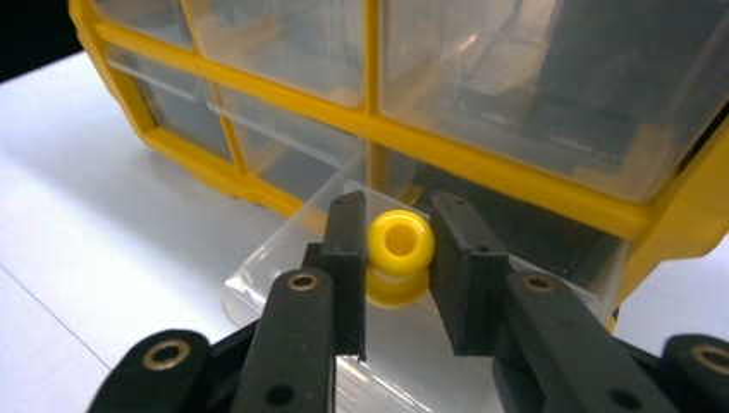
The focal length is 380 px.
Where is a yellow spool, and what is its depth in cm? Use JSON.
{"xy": [401, 241], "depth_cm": 9.8}
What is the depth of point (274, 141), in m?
0.246
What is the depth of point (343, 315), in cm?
7.8
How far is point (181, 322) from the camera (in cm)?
23.8
